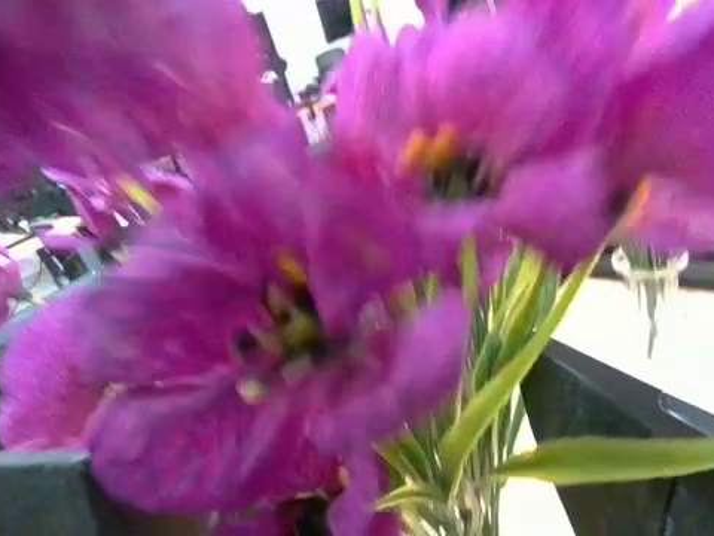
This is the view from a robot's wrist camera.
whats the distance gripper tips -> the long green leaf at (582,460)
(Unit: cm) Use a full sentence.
The Euclidean distance from the gripper fingertips to the long green leaf at (582,460) is 4.1 cm.
